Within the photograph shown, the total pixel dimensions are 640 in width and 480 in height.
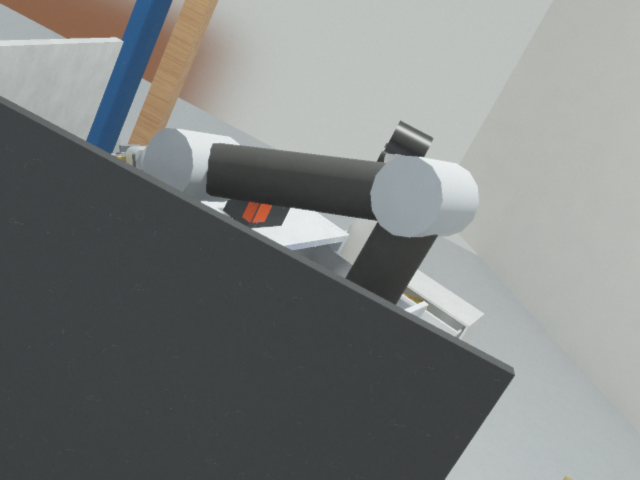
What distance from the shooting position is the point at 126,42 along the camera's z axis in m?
3.733

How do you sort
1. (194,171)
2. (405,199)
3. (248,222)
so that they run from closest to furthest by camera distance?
(405,199)
(194,171)
(248,222)

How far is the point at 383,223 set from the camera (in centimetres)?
87.4

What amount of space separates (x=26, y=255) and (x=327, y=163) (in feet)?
1.252

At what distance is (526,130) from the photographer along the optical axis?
5954 mm

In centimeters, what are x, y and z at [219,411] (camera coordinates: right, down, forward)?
(-12.2, 20.8, 87.9)

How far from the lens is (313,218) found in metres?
1.583

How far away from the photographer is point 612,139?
5053mm

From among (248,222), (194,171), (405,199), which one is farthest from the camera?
(248,222)

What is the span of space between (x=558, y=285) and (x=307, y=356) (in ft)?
14.997

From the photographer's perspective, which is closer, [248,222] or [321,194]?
[321,194]

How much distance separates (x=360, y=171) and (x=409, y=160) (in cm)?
7.1

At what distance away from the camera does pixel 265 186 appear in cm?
93.7

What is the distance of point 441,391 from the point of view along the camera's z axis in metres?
0.824

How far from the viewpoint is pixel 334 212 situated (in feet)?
3.043

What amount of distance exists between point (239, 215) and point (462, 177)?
56.6cm

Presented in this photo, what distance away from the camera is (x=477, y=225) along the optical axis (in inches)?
242.18

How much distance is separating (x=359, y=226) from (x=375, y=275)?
0.723 metres

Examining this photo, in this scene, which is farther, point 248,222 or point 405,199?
point 248,222

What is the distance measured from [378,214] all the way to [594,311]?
4238 mm

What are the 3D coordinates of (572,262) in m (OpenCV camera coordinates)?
(1.757, 0.157, 5.030)

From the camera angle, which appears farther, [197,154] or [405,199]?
[197,154]

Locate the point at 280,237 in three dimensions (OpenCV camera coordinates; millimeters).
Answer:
(-76, -5, 1387)
